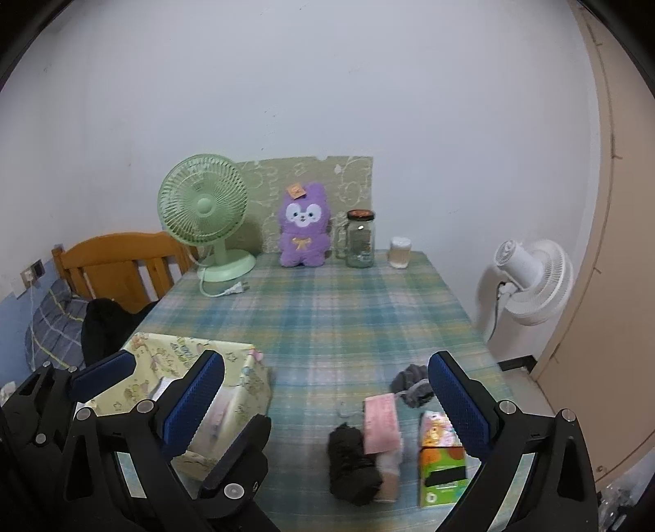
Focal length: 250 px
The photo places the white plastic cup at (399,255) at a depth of 62.5 cm.
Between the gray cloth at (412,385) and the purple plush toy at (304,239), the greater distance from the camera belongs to the purple plush toy.
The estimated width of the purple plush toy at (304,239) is 12.2 cm.
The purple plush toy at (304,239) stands 17.8 cm high.
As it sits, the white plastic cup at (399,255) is 6.8 cm tall.
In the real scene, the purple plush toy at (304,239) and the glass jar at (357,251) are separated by 13.6 cm, point to point.
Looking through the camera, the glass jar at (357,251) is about 62.7 cm away.
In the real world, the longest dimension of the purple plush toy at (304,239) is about 21.0 cm.
